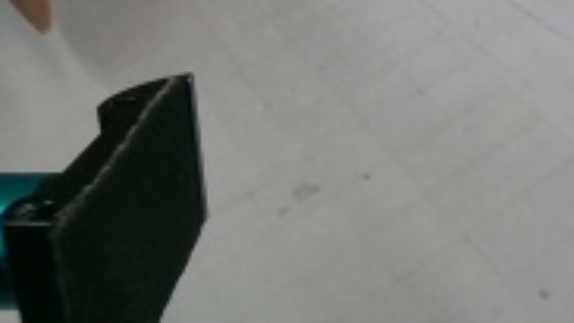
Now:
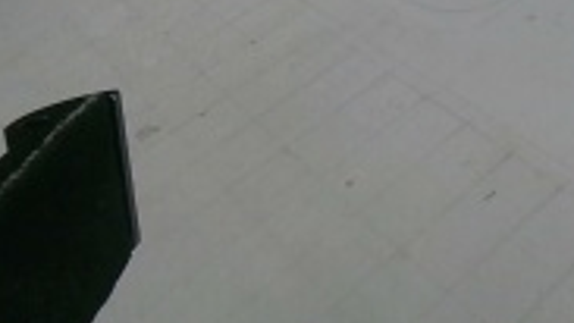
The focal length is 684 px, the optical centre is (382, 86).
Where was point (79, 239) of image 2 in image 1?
on the gripper
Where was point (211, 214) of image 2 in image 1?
[383, 309]
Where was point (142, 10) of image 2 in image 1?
[295, 36]
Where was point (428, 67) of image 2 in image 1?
out of view
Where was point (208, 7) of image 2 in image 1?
[368, 41]
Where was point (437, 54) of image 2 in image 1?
out of view
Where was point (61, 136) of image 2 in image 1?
on the gripper
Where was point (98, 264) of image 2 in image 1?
on the gripper
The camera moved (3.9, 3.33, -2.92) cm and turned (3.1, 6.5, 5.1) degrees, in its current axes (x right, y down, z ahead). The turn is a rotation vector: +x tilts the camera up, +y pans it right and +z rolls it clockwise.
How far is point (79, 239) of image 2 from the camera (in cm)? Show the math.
Match in image 1: it moves with the camera, so can't triangulate
Estimated depth: about 7.9 cm
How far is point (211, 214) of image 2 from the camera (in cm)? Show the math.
Match in image 1: (383, 309)
Lens distortion: small
Without the rotation = (383, 309) rotated by (-3.1, -6.5, -5.1) degrees = (326, 354)
Disparity in y = 354 - 214 = 140 px
Pixels from centre = 354 - 86 = 268 px
Depth = (focal length * move down - pixels from centre * move ahead) / disparity = (684 * 3.33 - 268 * (-2.92)) / 140 = (2277.72 - (-782.56)) / 140 = 3060.28 / 140 = 21.9 cm
